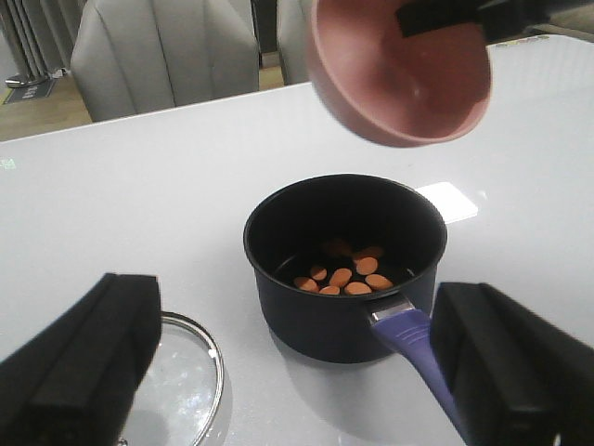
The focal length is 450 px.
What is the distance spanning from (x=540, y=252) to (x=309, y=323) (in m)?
0.268

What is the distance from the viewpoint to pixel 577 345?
0.078 metres

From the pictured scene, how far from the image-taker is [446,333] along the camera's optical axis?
100mm

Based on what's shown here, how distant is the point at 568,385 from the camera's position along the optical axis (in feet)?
0.236

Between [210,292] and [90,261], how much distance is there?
6.27 inches

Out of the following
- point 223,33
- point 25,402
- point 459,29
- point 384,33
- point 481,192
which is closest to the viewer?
point 25,402

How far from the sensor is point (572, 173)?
0.578m

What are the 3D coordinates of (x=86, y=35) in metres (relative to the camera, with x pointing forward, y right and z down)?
(1.142, -0.525, -0.414)

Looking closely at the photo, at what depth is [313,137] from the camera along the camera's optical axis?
2.383 feet

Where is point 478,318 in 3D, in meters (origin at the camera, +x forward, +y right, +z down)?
(0.093, 0.037, 0.023)

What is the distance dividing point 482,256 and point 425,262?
3.87 inches

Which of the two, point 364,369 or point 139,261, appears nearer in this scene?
point 364,369

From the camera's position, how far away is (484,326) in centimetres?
9.1

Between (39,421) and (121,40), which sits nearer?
(39,421)

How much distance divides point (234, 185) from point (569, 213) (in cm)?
40.8

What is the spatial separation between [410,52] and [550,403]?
0.303 meters

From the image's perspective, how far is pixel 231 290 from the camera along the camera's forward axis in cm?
45.4

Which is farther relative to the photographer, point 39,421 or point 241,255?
point 241,255

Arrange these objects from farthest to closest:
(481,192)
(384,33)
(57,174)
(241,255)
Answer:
(57,174) → (481,192) → (241,255) → (384,33)

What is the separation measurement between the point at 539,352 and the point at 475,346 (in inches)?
0.42

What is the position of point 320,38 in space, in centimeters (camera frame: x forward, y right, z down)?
(31.3, 1.6, -11.2)

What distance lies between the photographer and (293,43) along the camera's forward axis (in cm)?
123.3

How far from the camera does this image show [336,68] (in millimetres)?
325
